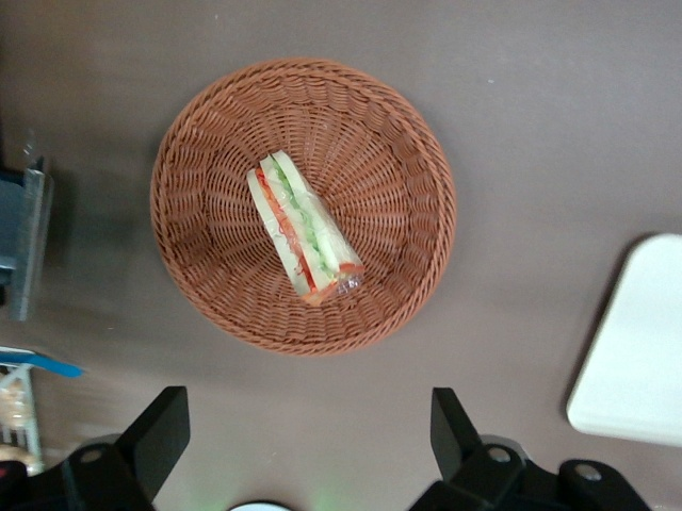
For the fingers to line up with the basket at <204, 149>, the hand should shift 12 cm left.
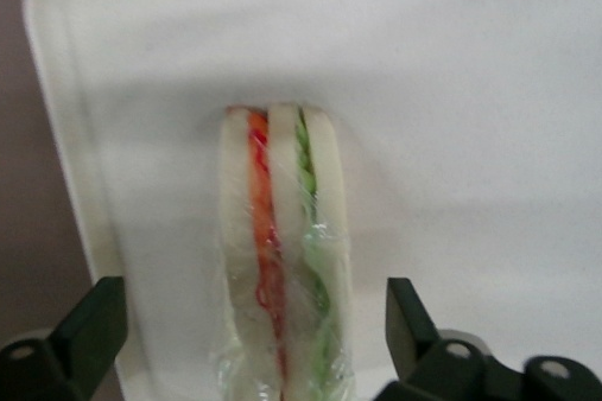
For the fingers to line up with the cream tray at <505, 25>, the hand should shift 10 cm right.
